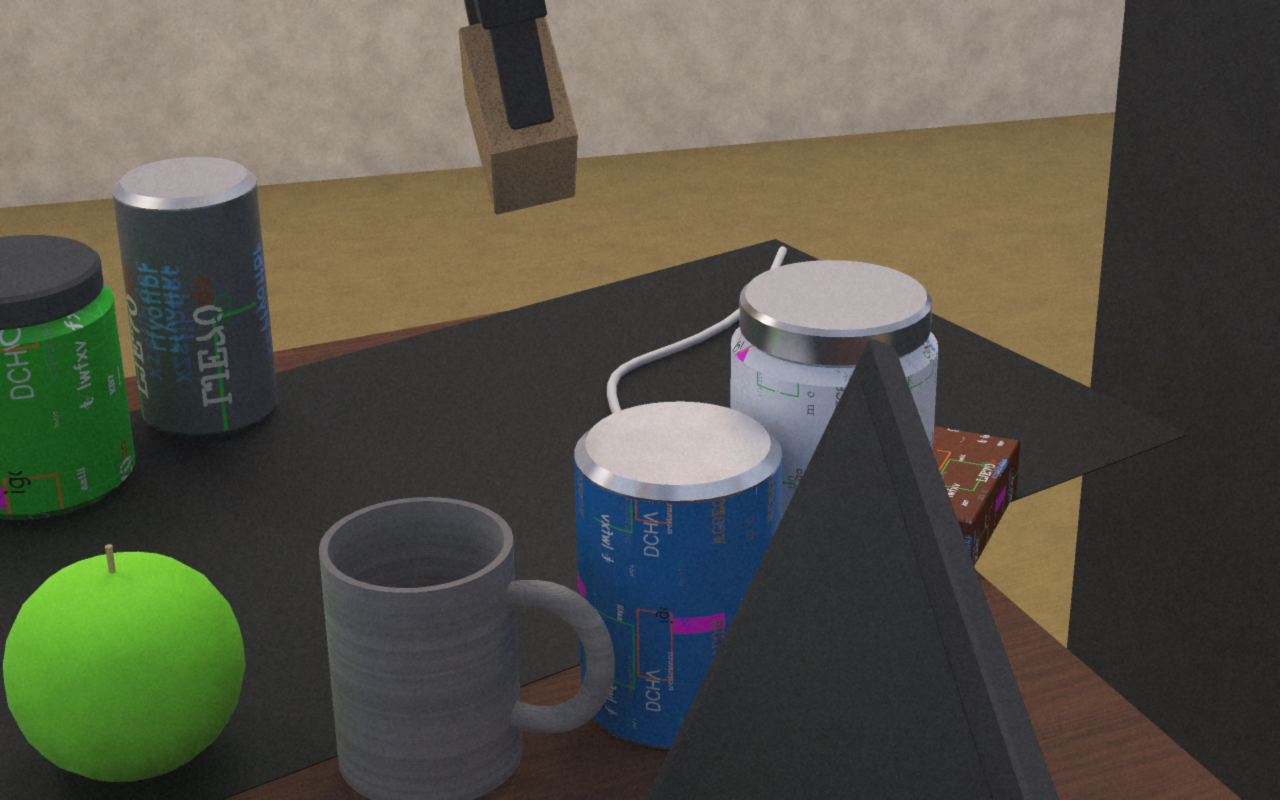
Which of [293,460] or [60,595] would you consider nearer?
[60,595]

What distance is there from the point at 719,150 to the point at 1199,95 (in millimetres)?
2724

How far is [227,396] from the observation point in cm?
97.0

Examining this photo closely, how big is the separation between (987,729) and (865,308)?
364 mm

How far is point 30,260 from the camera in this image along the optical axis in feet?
2.956

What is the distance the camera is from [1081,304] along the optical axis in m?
3.174

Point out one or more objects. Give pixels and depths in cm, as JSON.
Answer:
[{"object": "can", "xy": [196, 295], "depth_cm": 94.4}]

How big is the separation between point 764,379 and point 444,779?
0.597 feet

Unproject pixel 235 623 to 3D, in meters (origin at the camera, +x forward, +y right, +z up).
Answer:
(0.730, -0.145, -0.080)

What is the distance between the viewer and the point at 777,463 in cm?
71.8

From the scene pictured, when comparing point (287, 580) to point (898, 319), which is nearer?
point (898, 319)

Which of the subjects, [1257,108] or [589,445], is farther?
[1257,108]

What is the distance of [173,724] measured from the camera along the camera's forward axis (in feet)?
2.297

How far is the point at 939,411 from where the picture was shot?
99.6 centimetres

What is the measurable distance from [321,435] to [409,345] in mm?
110

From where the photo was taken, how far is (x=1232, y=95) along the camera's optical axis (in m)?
1.141

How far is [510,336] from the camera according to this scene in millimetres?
1085

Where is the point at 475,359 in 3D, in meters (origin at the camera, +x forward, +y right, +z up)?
(1.059, -0.085, 0.021)
